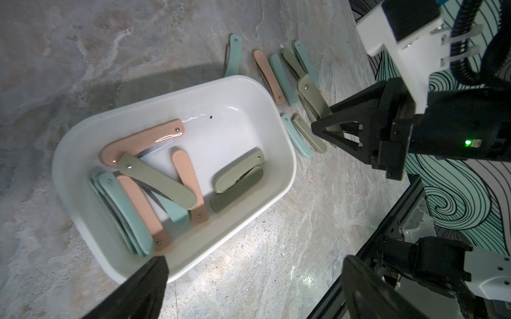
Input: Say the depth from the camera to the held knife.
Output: 242 millimetres
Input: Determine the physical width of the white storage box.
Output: 164 millimetres
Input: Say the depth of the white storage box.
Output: 269 millimetres
